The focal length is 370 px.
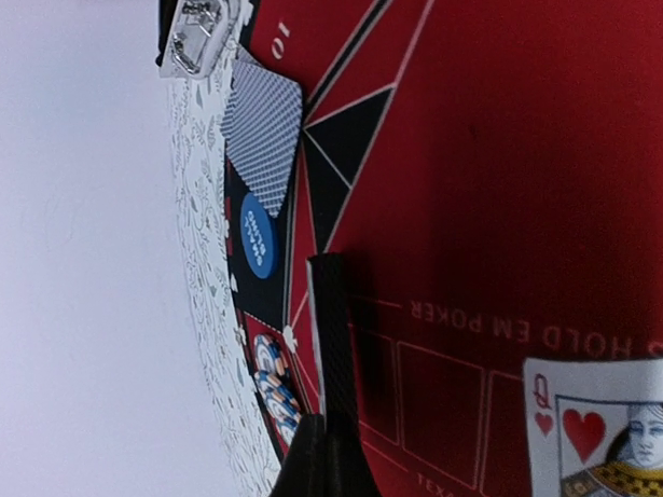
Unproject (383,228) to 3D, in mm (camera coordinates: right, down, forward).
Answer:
(16, -6, 115)

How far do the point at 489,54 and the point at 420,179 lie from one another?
39 mm

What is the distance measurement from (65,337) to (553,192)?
0.55 m

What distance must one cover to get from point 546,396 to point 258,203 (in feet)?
0.52

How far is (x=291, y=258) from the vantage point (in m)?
0.17

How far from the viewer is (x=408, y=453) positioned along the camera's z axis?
12.0 cm

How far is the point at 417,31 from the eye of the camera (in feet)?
0.28

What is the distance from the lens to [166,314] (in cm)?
48.2

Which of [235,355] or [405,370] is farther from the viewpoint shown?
[235,355]

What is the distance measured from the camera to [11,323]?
1.191 feet

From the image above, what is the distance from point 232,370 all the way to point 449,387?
0.29m

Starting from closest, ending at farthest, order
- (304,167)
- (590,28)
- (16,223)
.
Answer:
1. (590,28)
2. (304,167)
3. (16,223)

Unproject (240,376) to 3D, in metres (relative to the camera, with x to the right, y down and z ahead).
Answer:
(-0.083, 0.119, 0.319)

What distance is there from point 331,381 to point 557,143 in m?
0.07

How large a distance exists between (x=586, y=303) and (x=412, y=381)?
0.215ft

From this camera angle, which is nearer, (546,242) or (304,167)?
(546,242)

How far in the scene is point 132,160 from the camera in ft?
1.47

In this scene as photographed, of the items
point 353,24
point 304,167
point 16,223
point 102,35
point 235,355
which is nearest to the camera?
point 353,24

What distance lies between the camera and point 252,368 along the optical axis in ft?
0.87

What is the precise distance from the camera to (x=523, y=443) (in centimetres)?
7.8

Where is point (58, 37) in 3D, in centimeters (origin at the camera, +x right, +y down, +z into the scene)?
(-39.3, -30.4, 36.7)

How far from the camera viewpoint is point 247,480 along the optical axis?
17.10 inches

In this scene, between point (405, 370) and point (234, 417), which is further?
point (234, 417)
